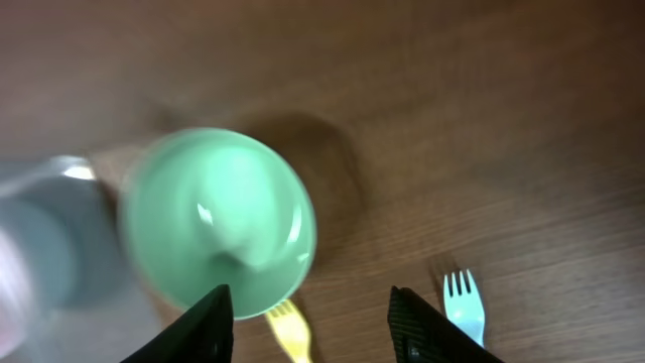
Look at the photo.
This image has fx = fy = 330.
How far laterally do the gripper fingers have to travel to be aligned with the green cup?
left 79 mm
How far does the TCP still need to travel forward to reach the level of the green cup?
143 mm
